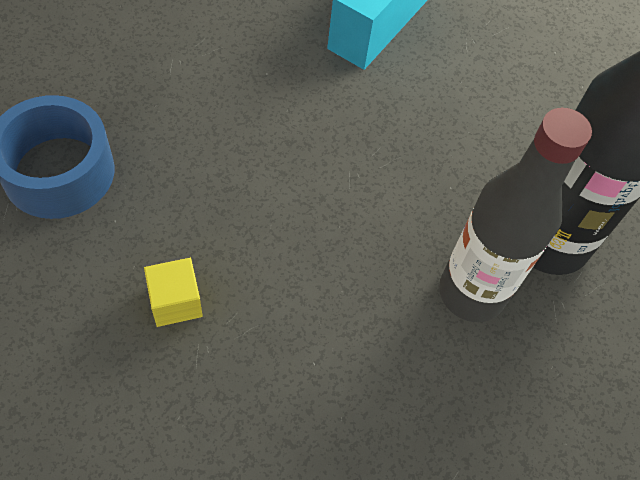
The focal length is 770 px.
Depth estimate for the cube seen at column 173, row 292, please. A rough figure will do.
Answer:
60 cm
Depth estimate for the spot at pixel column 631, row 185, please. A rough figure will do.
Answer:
55 cm
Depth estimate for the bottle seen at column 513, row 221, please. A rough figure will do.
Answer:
52 cm
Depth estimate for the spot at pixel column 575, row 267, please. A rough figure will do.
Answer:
67 cm
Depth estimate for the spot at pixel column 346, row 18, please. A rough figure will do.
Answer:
74 cm
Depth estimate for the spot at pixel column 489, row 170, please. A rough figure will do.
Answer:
73 cm
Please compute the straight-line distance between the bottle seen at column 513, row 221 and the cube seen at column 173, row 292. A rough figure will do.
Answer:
27 cm
